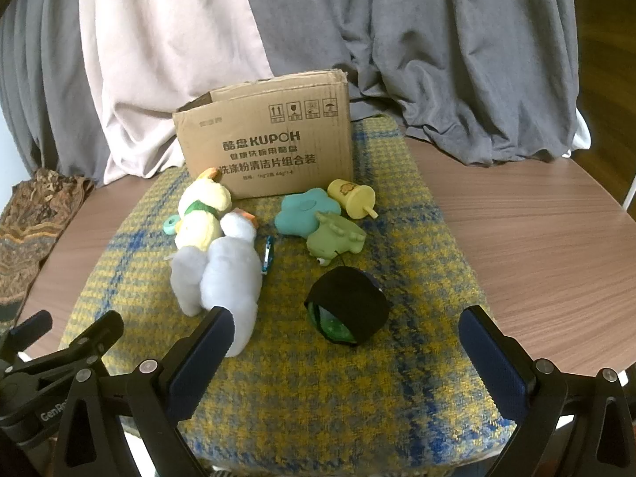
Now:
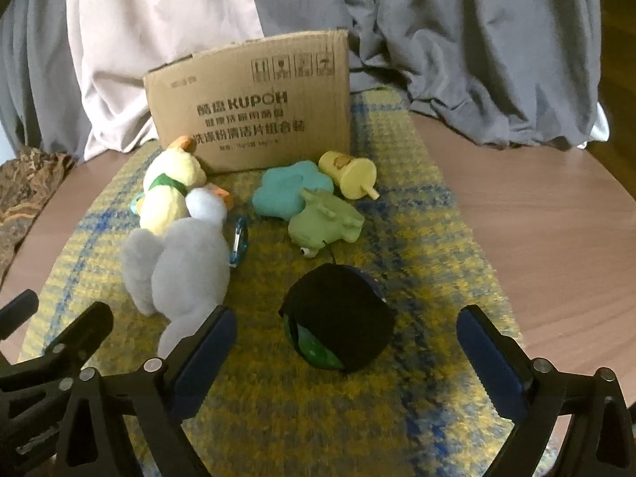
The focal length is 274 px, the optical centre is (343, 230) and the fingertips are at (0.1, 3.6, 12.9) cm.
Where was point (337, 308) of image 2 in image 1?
[349, 295]
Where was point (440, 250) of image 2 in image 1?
[428, 256]
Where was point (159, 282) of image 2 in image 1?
[208, 287]
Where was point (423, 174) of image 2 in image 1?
[415, 195]
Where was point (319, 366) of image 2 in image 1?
[336, 340]
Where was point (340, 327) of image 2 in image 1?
[351, 308]
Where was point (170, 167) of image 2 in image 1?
[204, 195]
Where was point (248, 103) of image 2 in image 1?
[267, 140]
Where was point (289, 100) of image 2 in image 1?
[301, 138]
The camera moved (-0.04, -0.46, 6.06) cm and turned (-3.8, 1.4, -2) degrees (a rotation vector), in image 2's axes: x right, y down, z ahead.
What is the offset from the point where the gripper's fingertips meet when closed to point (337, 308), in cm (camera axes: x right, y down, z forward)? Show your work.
In image 1: (349, 295)
Lens distortion: small
Without the rotation = (349, 295) rotated by (3.8, -1.4, 2) degrees = (340, 276)
Shift in y = 276 - 308 = -32 px
Pixels from centre = 276 - 230 = 46 px
Depth = (focal length * move down - pixels from centre * move ahead) / shift = (274 * (-0.46) - 46 * 6.06) / (-32) = (-126.04 - 278.76) / (-32) = -404.8 / (-32) = 12.7 cm
Right of the camera = (x - centre x) * depth / focal length = (337 - 343) * 12.7 / 274 = -0.3 cm
Down from the camera = (y - centre y) * depth / focal length = (308 - 230) * 12.7 / 274 = 3.6 cm
Offset = (right, down, depth) - fingertips = (-0.3, 3.6, 12.7) - (0.1, 3.6, 12.9) = (-0.4, 0.0, -0.2) cm
Between the fingers? yes
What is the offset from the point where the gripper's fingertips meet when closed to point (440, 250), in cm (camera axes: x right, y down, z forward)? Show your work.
In image 1: (428, 256)
Lens distortion: too large to triangulate
Depth ≈ 21.6 cm
Right of the camera ≈ 8.0 cm
Down from the camera ≈ 1.7 cm
Offset = (right, down, depth) - fingertips = (8.0, 1.7, 21.6) - (0.1, 3.6, 12.9) = (7.9, -1.9, 8.7) cm
Between the fingers? no
